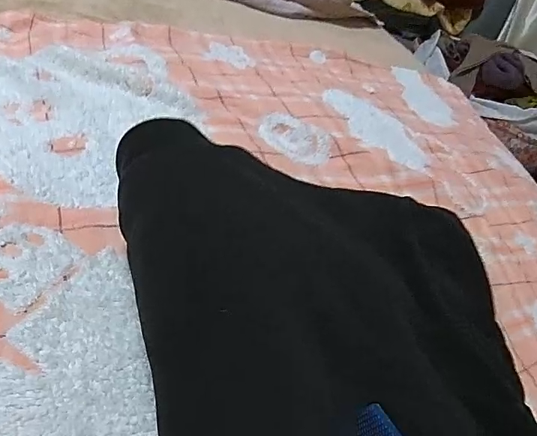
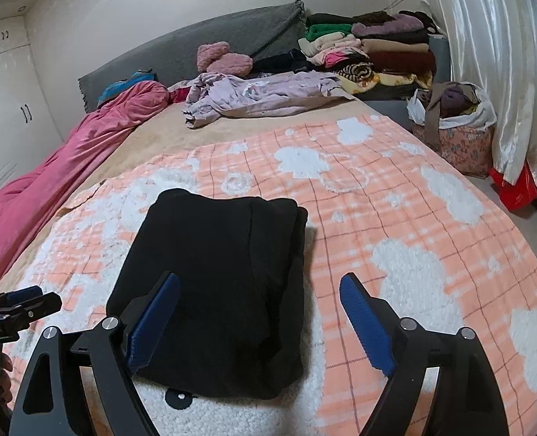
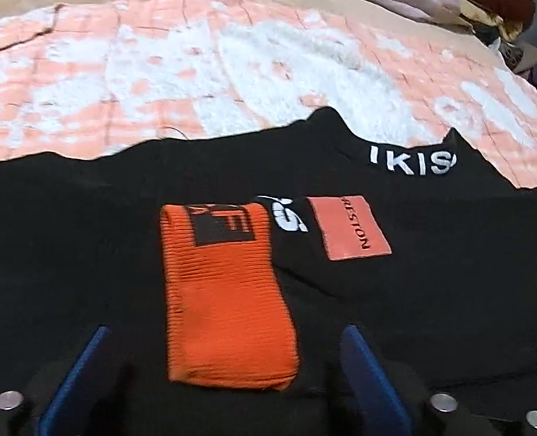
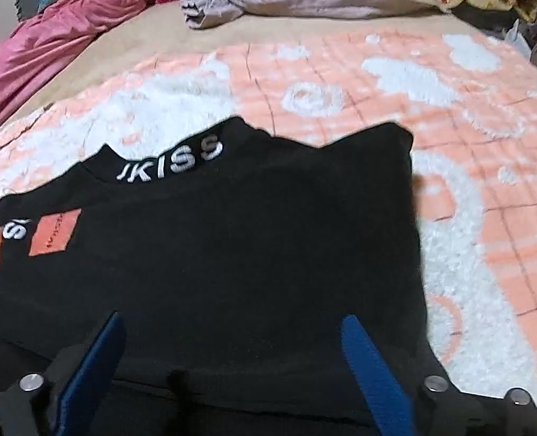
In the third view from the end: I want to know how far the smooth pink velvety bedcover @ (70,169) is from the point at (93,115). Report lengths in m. 0.828 m
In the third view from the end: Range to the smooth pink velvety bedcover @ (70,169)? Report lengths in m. 0.664 m
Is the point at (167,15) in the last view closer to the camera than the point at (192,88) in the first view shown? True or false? false
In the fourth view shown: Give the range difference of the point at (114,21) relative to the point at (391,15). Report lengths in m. 0.506 m
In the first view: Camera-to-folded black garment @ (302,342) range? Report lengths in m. 0.184 m
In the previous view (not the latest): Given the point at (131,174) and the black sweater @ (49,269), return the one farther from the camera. the point at (131,174)
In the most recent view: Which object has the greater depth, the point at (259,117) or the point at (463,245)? the point at (259,117)
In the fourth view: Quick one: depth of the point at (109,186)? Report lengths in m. 0.249 m
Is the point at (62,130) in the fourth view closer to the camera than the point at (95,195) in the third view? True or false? false
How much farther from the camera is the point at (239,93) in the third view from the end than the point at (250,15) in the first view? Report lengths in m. 0.185 m
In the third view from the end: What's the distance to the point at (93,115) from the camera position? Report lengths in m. 1.163 m
